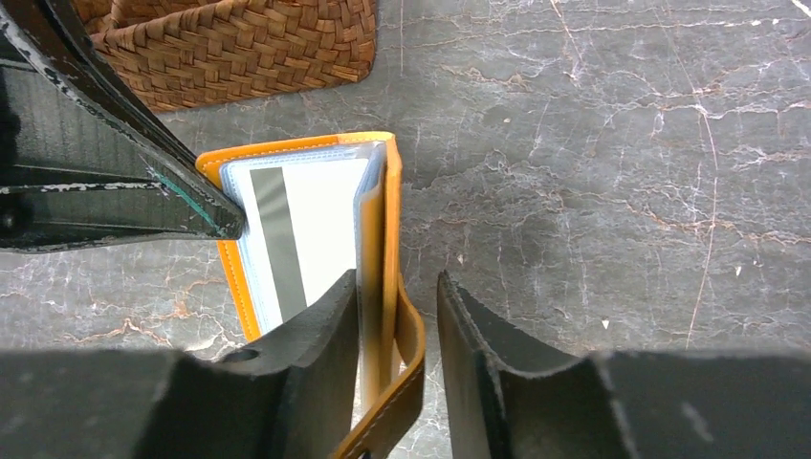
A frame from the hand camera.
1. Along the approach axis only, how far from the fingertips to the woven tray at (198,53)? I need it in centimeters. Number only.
12.6
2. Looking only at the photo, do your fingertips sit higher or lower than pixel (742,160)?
lower
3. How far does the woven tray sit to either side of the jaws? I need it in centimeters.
left 10.5
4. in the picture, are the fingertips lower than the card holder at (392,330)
no
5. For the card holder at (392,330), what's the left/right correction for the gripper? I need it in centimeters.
left 0.2
